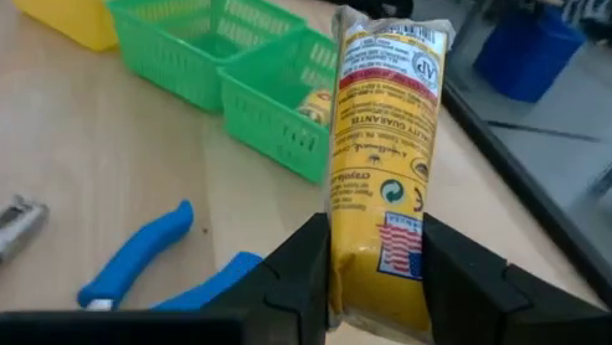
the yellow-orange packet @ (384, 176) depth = 9.2 centimeters
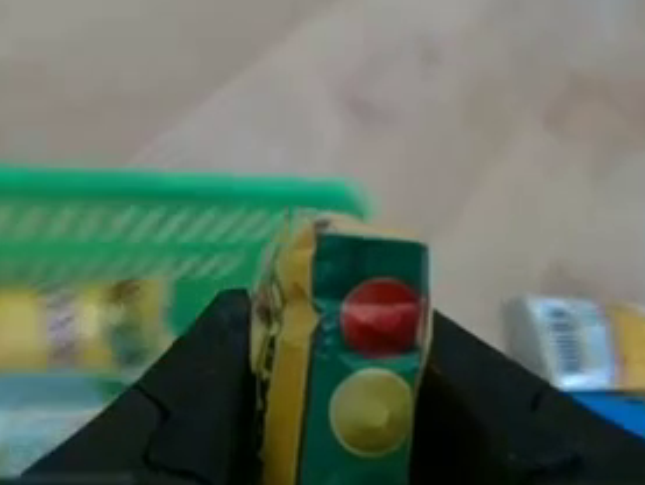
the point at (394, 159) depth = 29.3 centimeters
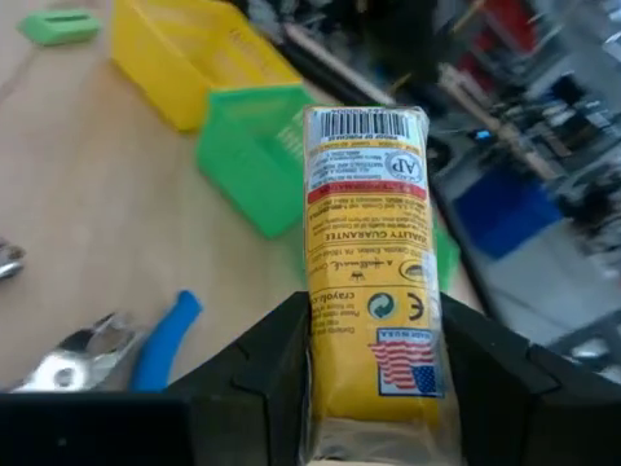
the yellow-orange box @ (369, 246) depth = 9.2 centimeters
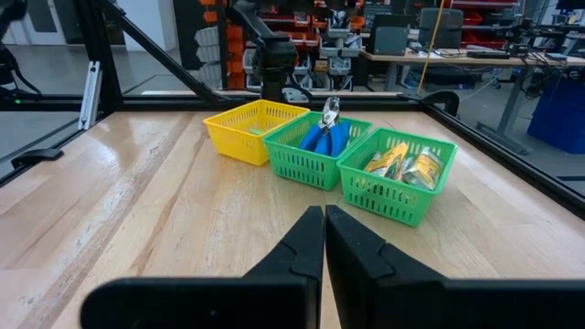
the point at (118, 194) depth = 37.8 centimeters
